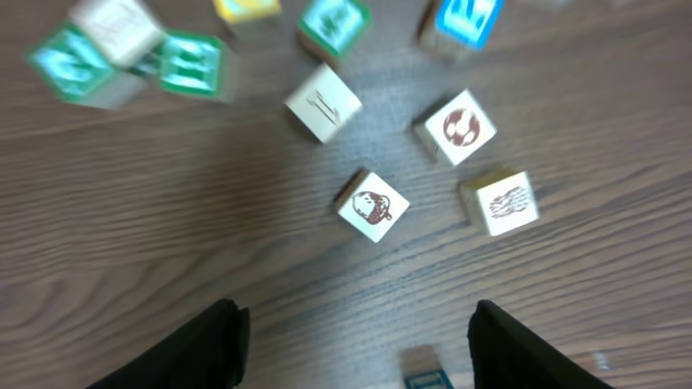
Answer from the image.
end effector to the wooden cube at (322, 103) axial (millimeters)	120
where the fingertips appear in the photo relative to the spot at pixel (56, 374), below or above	above
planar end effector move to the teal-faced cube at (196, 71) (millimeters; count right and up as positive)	(-77, 50)
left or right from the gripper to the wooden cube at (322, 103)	left
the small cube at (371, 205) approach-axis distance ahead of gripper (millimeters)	105
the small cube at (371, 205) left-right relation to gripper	right
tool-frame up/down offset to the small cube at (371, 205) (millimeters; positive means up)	-20
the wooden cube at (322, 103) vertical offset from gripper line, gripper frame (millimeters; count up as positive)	34
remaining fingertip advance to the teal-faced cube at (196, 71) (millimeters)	120
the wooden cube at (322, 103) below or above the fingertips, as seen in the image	above
